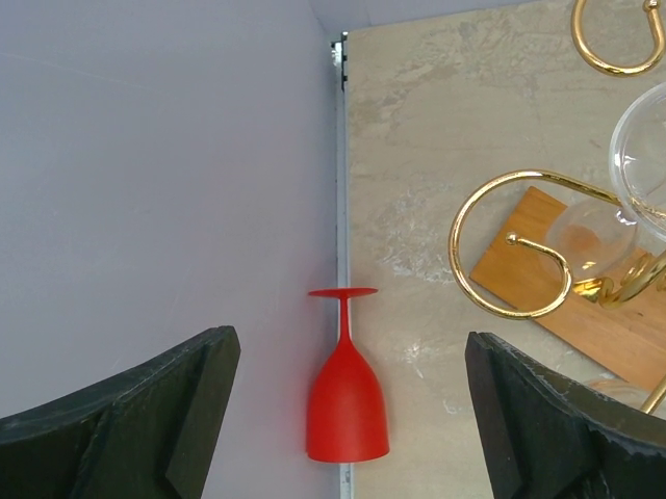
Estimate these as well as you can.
remaining fingertip advance to the gold rack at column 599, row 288, in millimetres? Number only.
190
The gold rack right of the gripper? (Y/N)
Y.
